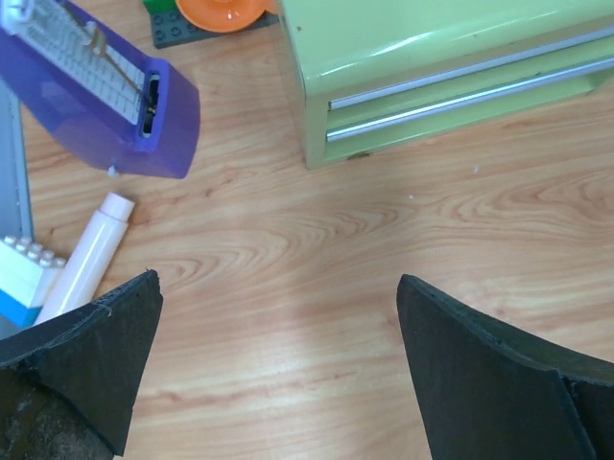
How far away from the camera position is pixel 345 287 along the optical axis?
1.236 ft

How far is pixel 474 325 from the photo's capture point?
99 millimetres

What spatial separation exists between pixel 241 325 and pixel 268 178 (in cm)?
13.8

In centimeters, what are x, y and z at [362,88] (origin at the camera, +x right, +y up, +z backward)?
(3.0, 7.8, -23.2)

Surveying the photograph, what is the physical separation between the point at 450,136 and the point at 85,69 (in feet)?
1.003

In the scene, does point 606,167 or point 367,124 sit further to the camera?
point 606,167

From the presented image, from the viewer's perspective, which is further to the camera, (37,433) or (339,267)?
(339,267)

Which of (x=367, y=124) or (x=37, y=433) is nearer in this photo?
(x=37, y=433)

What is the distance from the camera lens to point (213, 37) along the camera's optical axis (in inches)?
16.06

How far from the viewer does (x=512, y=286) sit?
374 millimetres

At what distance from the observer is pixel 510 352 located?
84 millimetres

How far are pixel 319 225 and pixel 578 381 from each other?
323 millimetres

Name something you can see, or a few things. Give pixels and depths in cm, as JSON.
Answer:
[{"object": "blue-and-white toy brick", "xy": [16, 279], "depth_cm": 34.9}, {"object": "white tube", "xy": [90, 256], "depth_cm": 35.6}, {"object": "purple stapler", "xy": [88, 90], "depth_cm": 26.9}]

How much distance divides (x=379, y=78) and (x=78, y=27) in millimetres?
182

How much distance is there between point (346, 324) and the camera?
0.373m

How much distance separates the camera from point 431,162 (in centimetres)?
38.9

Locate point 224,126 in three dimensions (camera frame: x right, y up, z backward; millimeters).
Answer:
(-79, 99, -397)

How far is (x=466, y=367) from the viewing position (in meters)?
0.097
